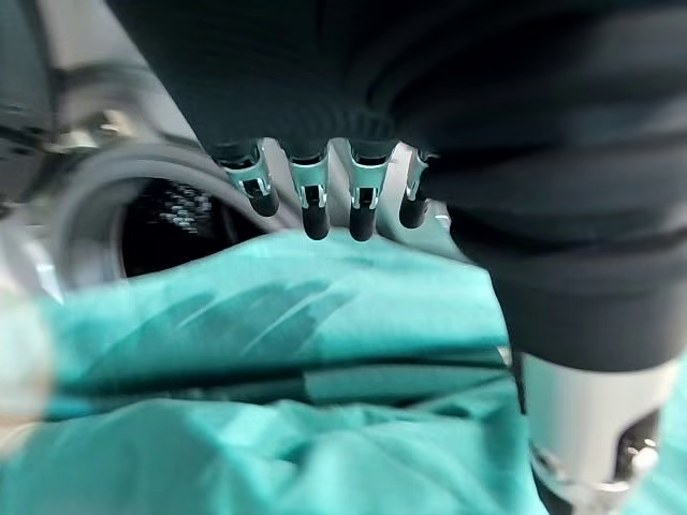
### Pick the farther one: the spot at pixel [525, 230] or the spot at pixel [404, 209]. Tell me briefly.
The spot at pixel [404, 209] is the farther one.

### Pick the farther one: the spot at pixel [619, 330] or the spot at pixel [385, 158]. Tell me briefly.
The spot at pixel [385, 158] is the farther one.

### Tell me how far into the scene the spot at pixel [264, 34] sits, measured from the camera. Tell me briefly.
About 5.8 centimeters.

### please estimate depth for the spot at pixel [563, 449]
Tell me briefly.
That's 7.8 centimeters.

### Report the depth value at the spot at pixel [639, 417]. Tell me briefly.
Approximately 6.8 centimeters.

